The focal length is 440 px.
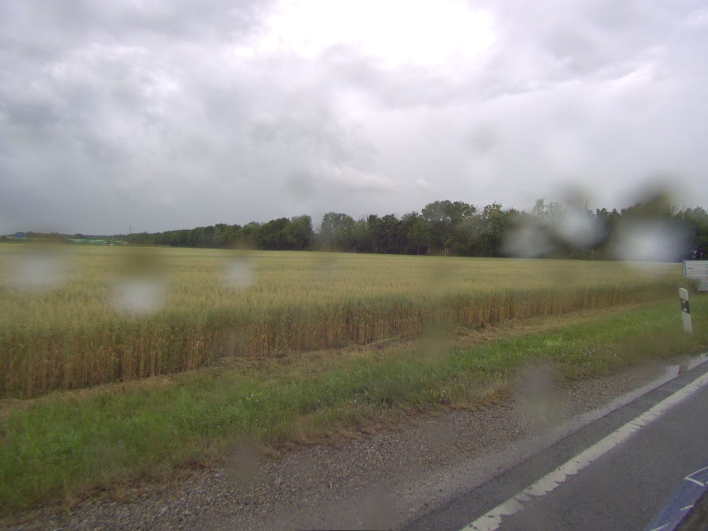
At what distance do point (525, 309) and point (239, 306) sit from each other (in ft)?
29.7

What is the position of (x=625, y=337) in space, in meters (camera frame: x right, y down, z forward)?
(4.81, 1.22, 7.88)

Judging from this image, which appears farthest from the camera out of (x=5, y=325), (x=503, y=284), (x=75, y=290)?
(x=503, y=284)

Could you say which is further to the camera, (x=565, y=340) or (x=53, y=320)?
(x=565, y=340)

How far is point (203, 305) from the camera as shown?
7502 mm

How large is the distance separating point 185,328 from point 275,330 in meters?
1.68

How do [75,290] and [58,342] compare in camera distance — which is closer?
[58,342]

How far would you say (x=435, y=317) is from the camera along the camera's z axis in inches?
424

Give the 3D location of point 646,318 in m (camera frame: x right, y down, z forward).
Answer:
(6.74, 1.17, 10.26)

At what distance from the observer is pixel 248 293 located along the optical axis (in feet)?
28.5

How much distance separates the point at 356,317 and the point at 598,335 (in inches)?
175

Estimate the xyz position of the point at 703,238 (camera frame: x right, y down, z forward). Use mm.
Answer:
(63271, -4765, 80665)

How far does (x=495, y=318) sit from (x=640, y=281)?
11341 millimetres

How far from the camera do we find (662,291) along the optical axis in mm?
21178

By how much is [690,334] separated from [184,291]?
376 inches

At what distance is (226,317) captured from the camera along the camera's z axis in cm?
720

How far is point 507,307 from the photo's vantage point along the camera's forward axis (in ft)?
42.0

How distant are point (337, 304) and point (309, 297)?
0.57 meters

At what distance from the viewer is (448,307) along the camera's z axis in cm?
1110

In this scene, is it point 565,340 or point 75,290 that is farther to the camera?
point 75,290

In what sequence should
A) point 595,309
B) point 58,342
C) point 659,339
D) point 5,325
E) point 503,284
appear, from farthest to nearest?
point 595,309 → point 503,284 → point 659,339 → point 58,342 → point 5,325

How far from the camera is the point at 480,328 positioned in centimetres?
1103

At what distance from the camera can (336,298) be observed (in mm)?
8832
